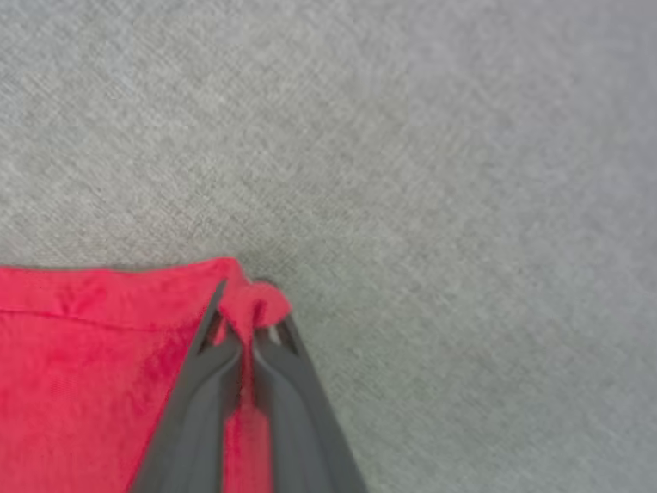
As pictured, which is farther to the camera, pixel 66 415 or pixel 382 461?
pixel 382 461

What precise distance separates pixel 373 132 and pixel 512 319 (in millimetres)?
79

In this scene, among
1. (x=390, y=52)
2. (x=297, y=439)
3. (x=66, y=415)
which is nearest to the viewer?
(x=297, y=439)

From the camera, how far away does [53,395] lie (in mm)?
106

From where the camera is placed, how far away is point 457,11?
0.484 ft

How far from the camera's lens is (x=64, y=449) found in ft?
0.349

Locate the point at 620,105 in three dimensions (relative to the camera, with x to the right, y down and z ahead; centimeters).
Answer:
(10.1, -4.9, 16.8)

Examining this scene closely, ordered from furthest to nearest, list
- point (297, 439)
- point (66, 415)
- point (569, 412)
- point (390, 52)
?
point (569, 412), point (390, 52), point (66, 415), point (297, 439)

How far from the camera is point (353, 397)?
0.139 meters

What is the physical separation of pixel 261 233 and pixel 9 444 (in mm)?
98

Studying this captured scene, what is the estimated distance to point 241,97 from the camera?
0.125 meters

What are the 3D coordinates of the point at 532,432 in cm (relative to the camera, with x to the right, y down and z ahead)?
(7.1, 6.6, 16.0)

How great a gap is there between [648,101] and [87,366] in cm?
21.1

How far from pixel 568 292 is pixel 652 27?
10.2cm

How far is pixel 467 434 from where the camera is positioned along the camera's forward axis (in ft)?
0.499

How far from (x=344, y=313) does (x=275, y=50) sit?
8.4 centimetres

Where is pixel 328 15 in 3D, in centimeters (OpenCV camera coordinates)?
(-0.1, -7.1, 13.4)

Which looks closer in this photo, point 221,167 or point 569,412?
point 221,167

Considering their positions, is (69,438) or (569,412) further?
(569,412)

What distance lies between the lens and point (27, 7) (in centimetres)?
10.6

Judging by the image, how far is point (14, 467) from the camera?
0.337 feet

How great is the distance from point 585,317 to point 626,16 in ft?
0.355

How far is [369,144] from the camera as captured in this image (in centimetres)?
13.8
